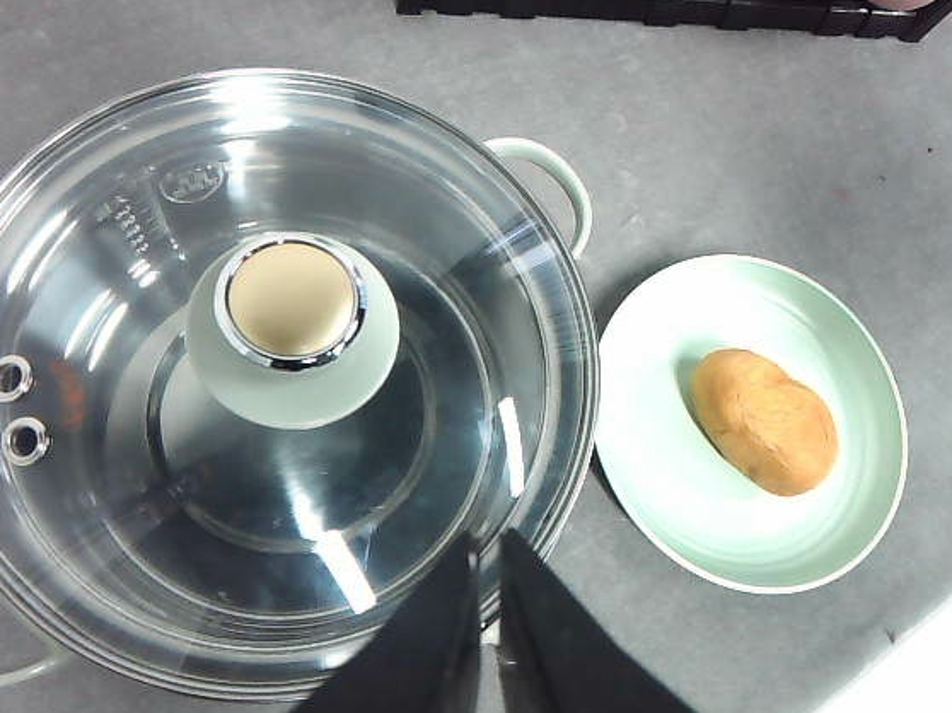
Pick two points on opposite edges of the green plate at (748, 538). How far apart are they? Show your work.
True size ≈ 20.5 cm
Edge pixels: (746, 590), (759, 259)
Size in the image = √((759 - 746)² + (590 - 259)²) = 331 px
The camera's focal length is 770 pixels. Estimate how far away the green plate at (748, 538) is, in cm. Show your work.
Depth = focal length · true size / size in the image = 770 · 20.5 / 331 = 47.7 cm
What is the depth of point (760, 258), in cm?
49.5
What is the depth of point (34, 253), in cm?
29.9
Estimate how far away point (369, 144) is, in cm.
33.9
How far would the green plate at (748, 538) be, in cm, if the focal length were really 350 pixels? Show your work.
Depth = focal length · true size / size in the image = 350 · 20.5 / 331 = 21.7 cm
